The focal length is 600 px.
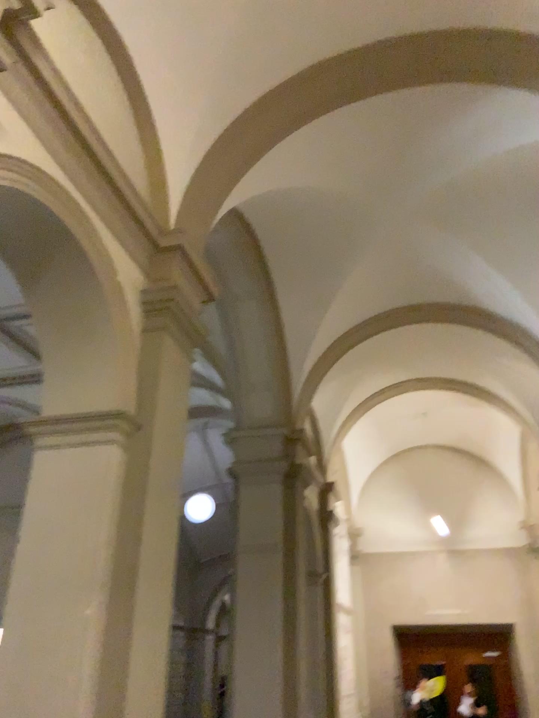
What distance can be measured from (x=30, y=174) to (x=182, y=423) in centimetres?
202

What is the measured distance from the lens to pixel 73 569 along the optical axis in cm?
350

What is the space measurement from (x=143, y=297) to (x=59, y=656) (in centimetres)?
231

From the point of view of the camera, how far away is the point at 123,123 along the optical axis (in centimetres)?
455

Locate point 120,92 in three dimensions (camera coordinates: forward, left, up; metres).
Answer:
(4.55, 1.13, 2.00)

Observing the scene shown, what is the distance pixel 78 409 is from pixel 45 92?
194 centimetres

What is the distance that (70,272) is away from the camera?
12.7ft

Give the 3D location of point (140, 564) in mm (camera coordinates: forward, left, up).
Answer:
(3752, 812, -1289)

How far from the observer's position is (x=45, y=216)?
3.45 metres

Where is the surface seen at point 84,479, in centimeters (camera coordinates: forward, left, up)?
(376, 116, -77)

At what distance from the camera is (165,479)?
4086 mm

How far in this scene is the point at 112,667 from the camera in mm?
3391

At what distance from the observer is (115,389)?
4.00m

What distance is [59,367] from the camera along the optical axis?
4.09 m

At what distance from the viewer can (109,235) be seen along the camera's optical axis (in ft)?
13.2
